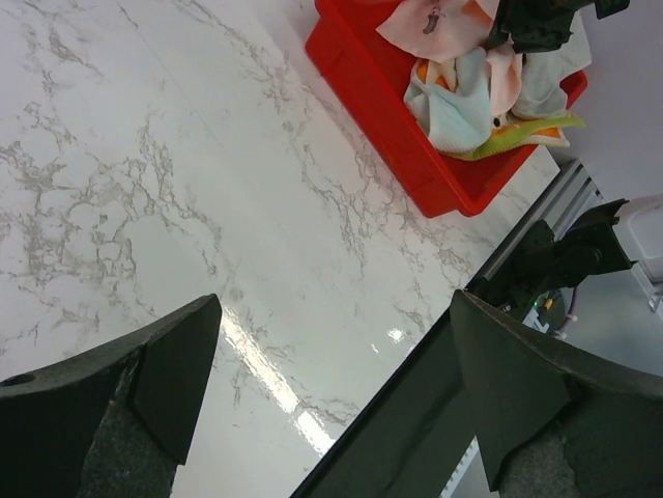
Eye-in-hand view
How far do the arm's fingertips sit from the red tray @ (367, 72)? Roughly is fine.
The gap is 0.35 meters.
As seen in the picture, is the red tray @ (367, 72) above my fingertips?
Yes.
